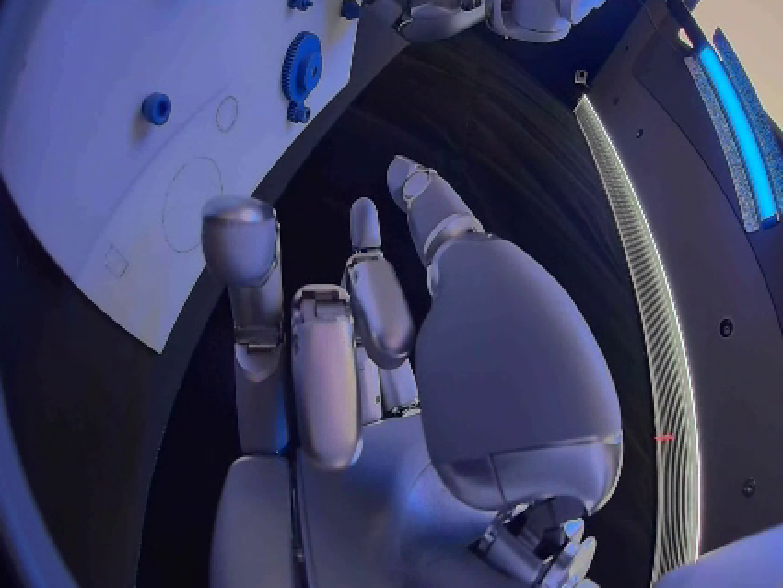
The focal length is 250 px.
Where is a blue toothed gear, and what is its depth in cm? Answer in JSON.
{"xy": [301, 69], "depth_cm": 19.5}
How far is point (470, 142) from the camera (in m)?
1.099
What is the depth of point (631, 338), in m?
1.008
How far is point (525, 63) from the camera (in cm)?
228.7
